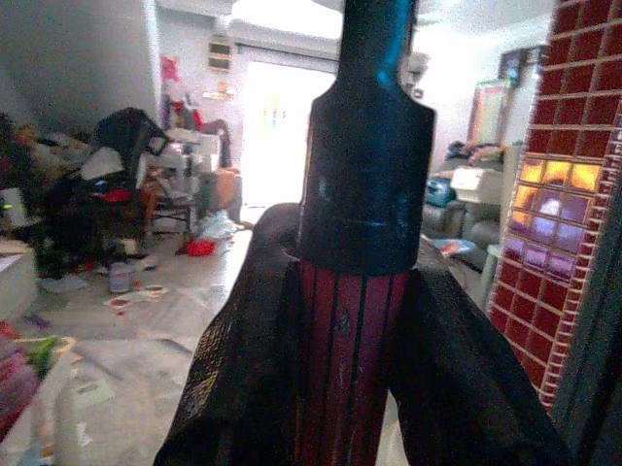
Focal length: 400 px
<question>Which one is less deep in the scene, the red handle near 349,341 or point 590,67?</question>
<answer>the red handle near 349,341</answer>
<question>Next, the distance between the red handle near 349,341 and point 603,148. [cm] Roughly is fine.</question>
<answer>approximately 69cm</answer>
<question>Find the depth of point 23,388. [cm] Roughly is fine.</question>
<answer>approximately 80cm</answer>
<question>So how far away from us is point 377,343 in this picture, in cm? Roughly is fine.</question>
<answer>approximately 7cm</answer>
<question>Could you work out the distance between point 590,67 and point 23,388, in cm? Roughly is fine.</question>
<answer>approximately 117cm</answer>
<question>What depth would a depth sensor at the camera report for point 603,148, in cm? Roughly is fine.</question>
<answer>approximately 60cm</answer>
